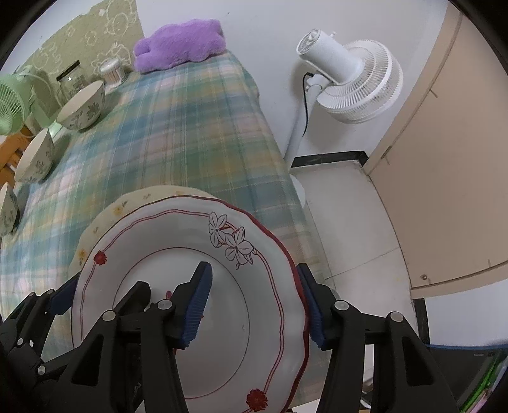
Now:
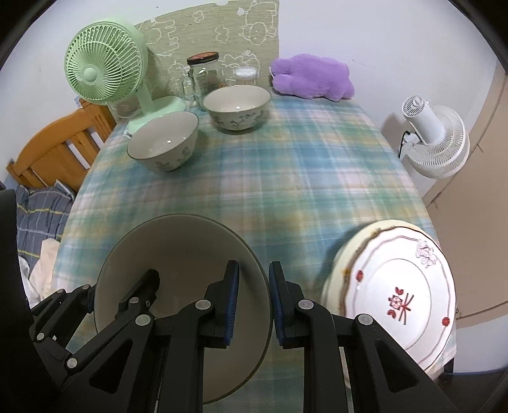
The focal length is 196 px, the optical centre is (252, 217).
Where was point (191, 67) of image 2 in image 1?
[62, 80]
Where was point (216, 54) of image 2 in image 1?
[76, 62]
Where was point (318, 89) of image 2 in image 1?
[176, 56]
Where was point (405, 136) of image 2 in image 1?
[308, 79]
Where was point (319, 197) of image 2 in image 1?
[114, 175]
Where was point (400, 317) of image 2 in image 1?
hidden
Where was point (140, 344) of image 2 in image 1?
on the gripper
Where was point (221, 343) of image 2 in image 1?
on the gripper
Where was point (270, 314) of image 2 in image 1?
on the gripper
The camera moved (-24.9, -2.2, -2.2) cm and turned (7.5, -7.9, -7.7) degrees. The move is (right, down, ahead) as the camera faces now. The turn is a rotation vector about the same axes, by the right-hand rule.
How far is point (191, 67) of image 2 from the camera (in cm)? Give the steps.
Same point in image 1: (62, 80)
Lens distortion: too large to triangulate
Estimated depth ≈ 31.6 cm
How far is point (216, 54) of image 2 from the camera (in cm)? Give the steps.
Same point in image 1: (76, 62)
Lens distortion: too large to triangulate
Estimated depth ≈ 30.4 cm
